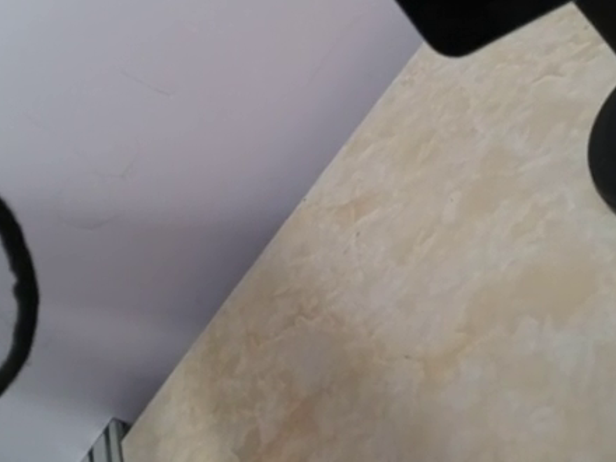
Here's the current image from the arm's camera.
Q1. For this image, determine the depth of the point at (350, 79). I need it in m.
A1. About 0.657m.

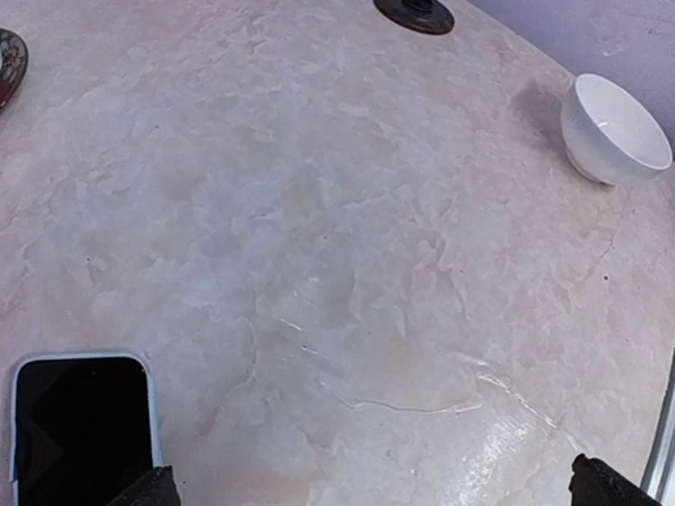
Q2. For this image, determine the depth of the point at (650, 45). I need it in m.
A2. About 0.468m.

